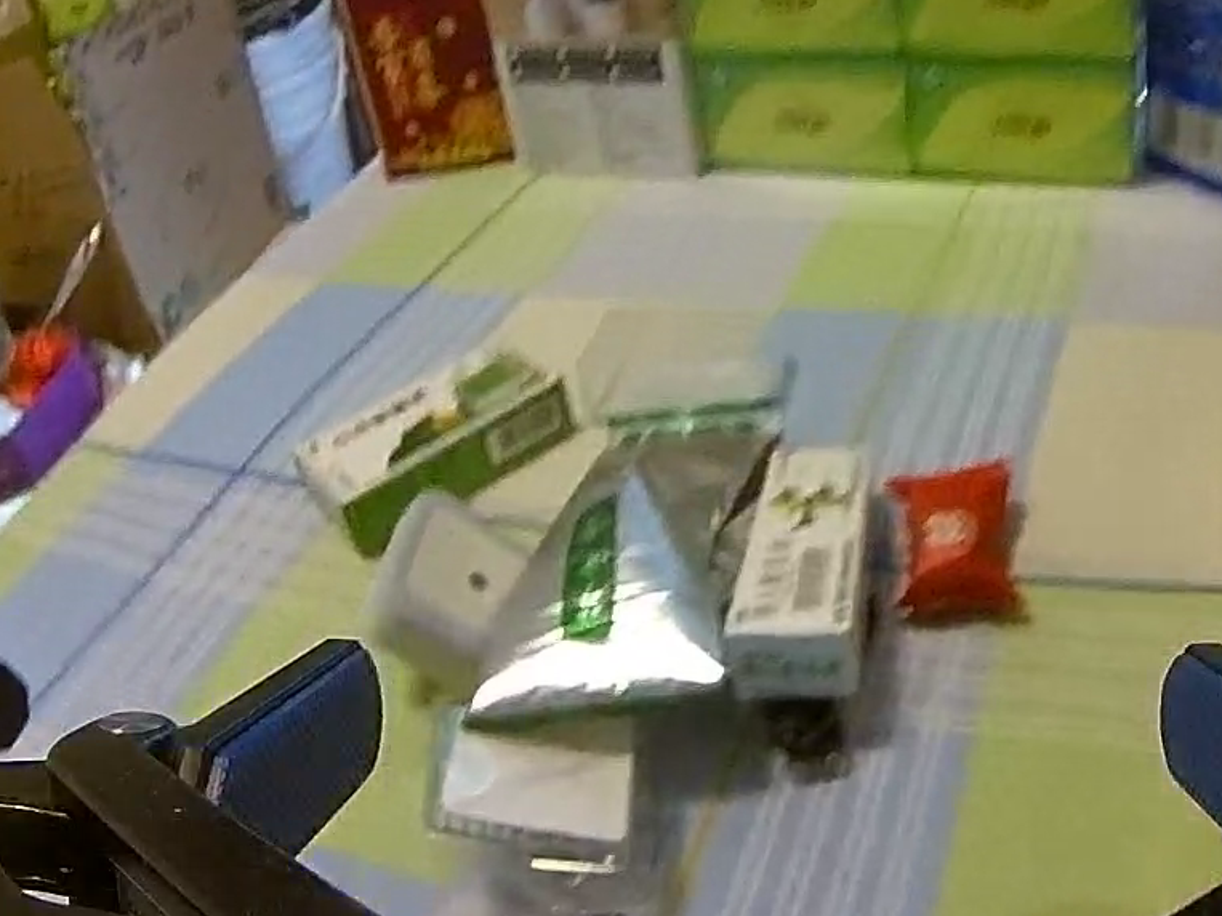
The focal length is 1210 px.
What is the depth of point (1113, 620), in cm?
40.8
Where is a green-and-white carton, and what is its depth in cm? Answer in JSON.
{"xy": [436, 447], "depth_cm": 49.5}
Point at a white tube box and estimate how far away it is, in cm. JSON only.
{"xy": [809, 564], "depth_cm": 39.2}
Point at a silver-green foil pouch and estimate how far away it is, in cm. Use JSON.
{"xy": [625, 580], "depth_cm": 38.7}
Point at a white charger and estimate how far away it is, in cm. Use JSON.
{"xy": [444, 588], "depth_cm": 39.7}
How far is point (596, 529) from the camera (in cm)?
40.6
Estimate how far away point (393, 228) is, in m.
0.741
